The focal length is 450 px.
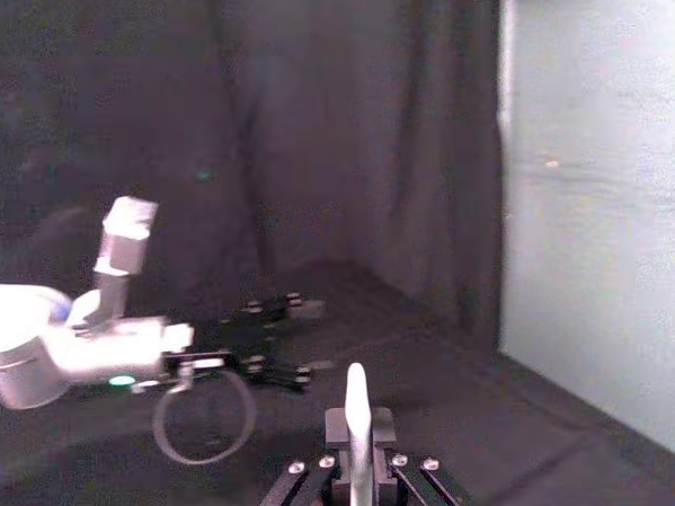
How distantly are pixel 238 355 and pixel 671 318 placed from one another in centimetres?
63.8

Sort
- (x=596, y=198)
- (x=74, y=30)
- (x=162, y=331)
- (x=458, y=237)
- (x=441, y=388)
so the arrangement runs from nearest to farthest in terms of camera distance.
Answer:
(x=162, y=331) → (x=441, y=388) → (x=74, y=30) → (x=596, y=198) → (x=458, y=237)

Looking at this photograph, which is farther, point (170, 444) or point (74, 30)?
point (74, 30)

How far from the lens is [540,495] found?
36.6 centimetres

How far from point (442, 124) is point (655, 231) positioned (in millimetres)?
387

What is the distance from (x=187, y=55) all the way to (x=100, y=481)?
2.017 ft

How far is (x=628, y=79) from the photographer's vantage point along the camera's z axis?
63.6 centimetres

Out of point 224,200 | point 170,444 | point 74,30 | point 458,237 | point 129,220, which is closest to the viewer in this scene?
point 129,220

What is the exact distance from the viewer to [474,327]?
948mm

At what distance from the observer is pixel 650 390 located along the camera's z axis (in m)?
0.710

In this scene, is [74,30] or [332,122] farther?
[332,122]

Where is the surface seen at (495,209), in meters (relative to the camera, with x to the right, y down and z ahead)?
(0.299, -0.084, 0.848)

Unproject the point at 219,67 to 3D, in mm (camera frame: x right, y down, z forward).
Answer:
(-197, -309, 732)

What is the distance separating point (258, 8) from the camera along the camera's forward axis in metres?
0.723

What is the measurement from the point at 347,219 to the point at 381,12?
0.377m

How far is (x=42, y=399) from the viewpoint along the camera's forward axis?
381 mm

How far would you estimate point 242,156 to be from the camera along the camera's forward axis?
31.40 inches

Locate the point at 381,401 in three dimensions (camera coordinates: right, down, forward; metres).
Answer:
(0.048, 0.165, 0.491)

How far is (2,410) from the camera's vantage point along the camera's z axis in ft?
1.702

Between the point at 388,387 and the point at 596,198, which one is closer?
the point at 388,387

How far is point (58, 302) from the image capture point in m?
0.406

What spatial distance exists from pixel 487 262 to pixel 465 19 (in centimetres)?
44.4

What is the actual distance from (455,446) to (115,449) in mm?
343
